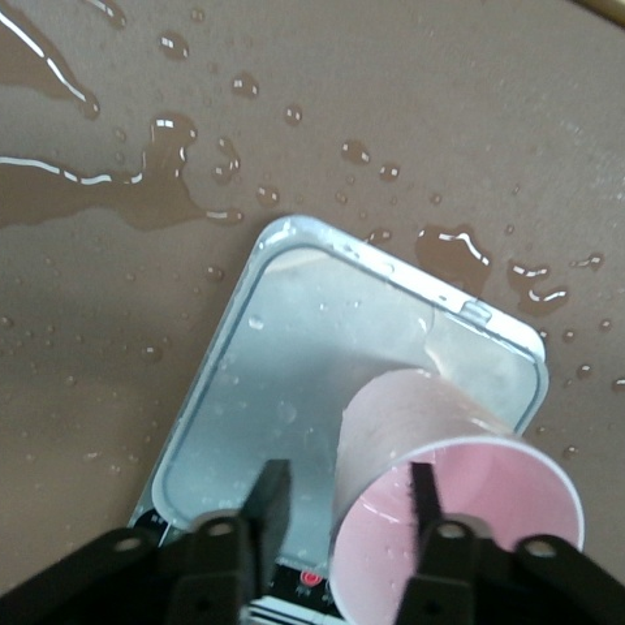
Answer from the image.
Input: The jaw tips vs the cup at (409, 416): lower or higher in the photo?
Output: lower
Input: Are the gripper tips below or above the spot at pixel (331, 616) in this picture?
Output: above
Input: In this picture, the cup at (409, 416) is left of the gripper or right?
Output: right
